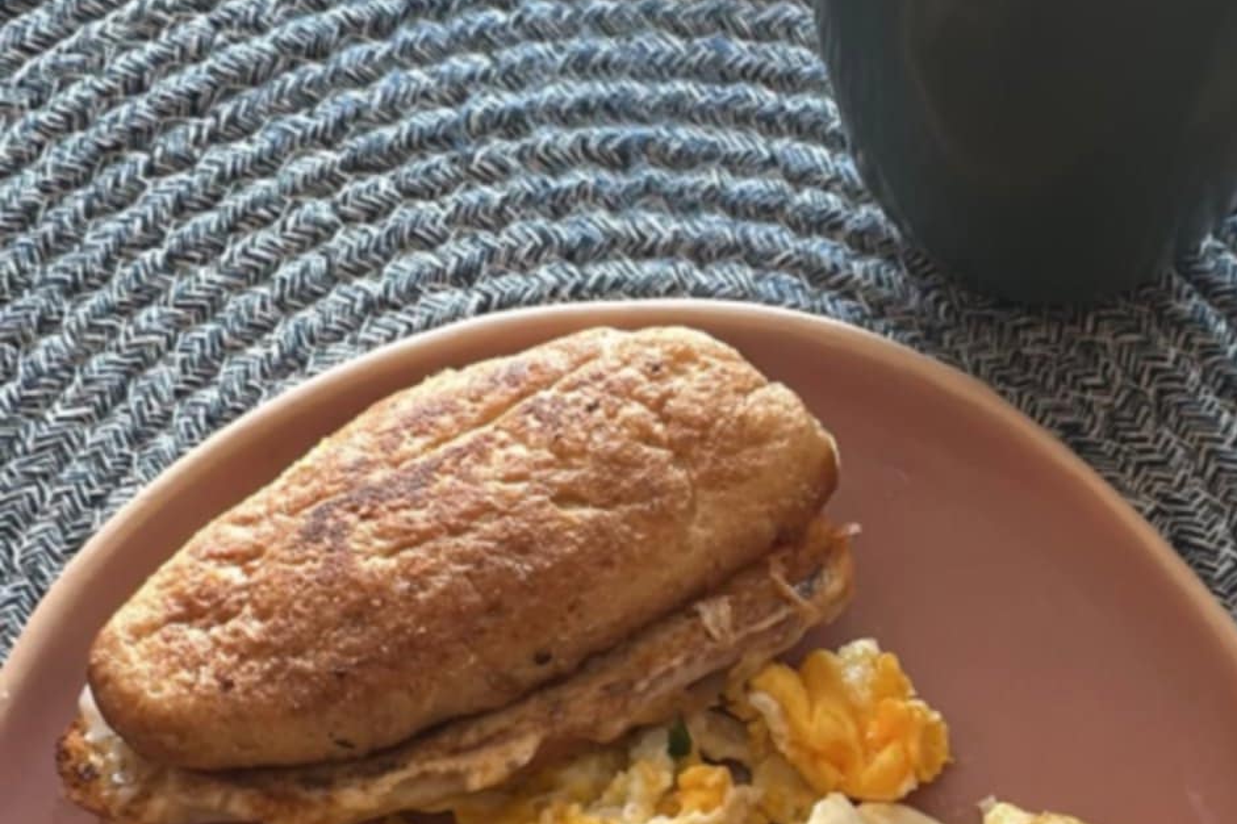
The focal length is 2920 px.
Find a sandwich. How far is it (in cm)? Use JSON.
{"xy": [466, 590], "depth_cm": 43.6}
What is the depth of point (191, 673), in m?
0.43
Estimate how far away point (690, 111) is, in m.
0.52
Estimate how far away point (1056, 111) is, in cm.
43.7
